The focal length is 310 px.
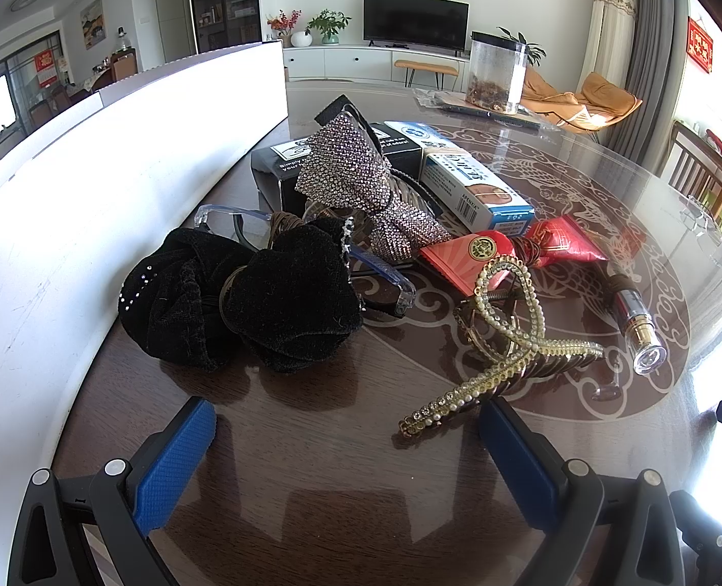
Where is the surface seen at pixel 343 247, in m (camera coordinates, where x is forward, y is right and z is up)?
(0.102, -0.006, 0.015)

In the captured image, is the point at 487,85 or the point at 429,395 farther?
the point at 487,85

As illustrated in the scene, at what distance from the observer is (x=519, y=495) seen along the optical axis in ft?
0.223

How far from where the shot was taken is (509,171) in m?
0.248

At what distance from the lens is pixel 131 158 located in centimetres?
12.6

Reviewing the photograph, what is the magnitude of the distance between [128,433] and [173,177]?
0.504 ft

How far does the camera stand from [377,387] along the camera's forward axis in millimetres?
118

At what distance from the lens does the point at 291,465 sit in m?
0.097

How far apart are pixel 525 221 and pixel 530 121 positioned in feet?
1.079

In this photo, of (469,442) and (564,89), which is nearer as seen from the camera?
(469,442)

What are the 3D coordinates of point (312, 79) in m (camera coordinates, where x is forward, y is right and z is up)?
(2.359, -0.414, 1.971)

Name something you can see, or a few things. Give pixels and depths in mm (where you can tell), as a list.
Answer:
- clear-capped tube (634,319)
- black velvet scrunchie (241,294): 94 mm
- rhinestone bow clip (353,172): 116 mm
- blue-white box (471,182): 171 mm
- black box (282,167): 168 mm
- clear jar (496,80)

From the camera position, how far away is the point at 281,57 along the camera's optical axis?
10.40 inches

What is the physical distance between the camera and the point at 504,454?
8.3 centimetres

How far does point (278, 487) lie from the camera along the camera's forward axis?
0.299 feet

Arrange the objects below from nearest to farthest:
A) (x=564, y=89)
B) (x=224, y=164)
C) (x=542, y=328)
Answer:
1. (x=542, y=328)
2. (x=224, y=164)
3. (x=564, y=89)

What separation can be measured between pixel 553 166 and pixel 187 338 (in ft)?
1.176

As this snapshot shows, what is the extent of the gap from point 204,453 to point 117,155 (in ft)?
0.496
